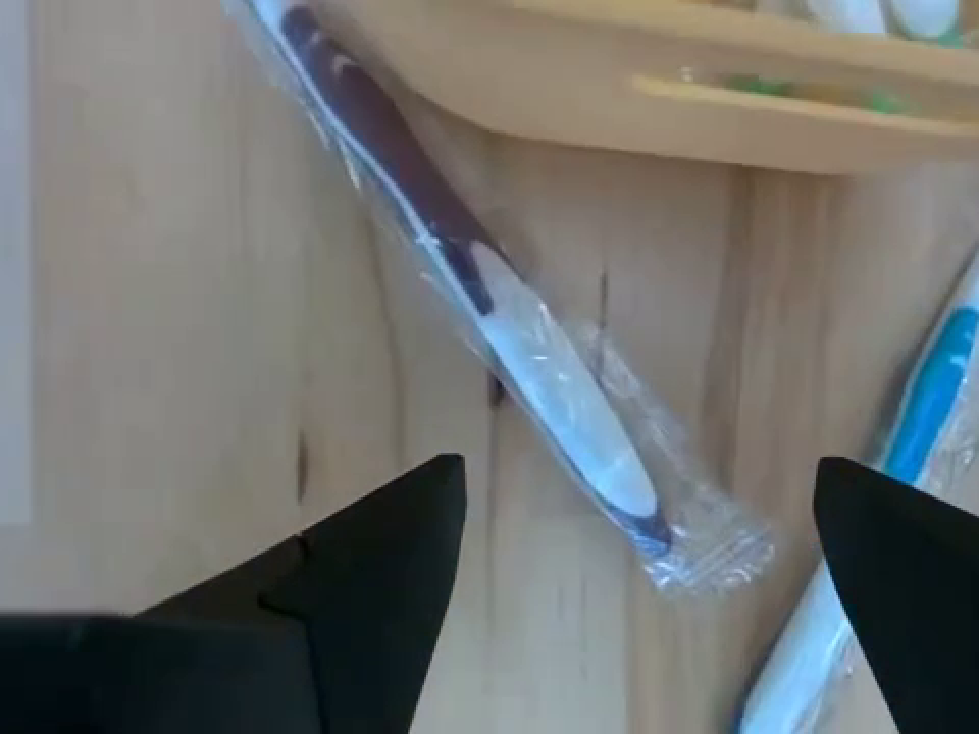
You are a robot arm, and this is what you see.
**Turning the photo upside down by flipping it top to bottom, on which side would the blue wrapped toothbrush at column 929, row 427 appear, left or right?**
Right.

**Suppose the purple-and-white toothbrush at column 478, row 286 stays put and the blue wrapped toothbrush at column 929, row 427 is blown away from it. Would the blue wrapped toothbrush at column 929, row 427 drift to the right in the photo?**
Yes.

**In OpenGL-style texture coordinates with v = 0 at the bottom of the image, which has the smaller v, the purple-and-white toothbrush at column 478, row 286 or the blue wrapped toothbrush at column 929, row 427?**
The blue wrapped toothbrush.

